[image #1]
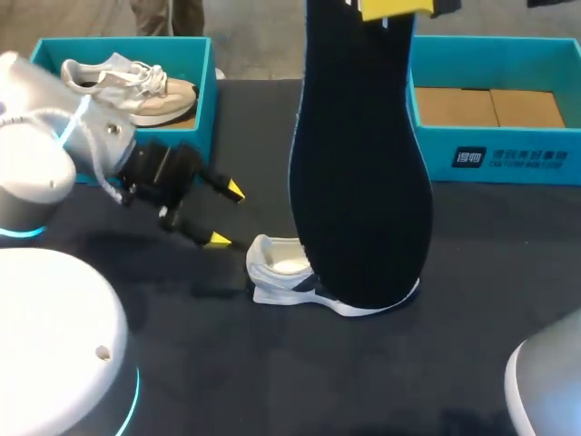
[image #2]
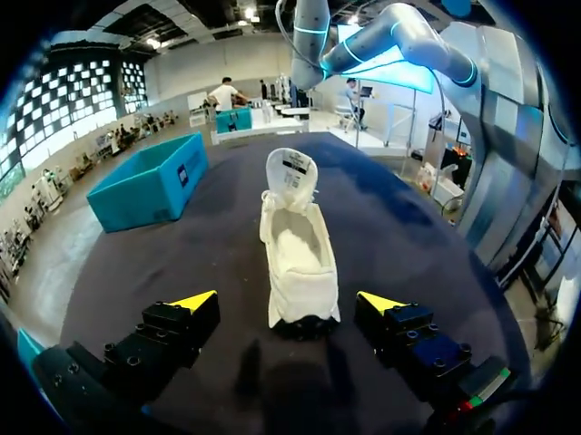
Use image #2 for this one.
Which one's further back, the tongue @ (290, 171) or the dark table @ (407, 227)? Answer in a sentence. The dark table is further away.
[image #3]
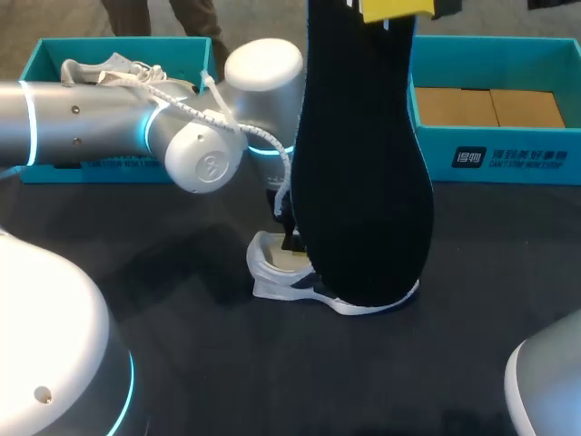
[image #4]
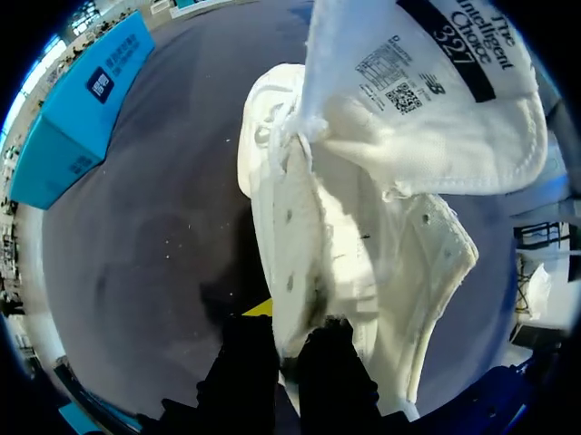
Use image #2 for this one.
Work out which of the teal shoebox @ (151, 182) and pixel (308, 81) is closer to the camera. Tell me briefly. The teal shoebox @ (151, 182), by the look of it.
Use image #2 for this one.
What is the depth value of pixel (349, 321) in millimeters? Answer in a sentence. That's 224 mm.
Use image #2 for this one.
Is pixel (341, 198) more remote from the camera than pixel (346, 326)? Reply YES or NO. YES
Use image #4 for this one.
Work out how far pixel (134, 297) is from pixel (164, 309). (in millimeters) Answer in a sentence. It comes to 43 mm.
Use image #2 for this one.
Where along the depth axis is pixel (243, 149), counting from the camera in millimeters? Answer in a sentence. I'd say 806 mm.
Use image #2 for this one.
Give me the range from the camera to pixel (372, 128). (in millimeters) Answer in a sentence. The depth is 3473 mm.
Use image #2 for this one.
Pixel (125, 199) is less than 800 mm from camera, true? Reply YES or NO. YES
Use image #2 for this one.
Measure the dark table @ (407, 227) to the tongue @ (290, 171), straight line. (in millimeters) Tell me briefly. About 287 mm apart.
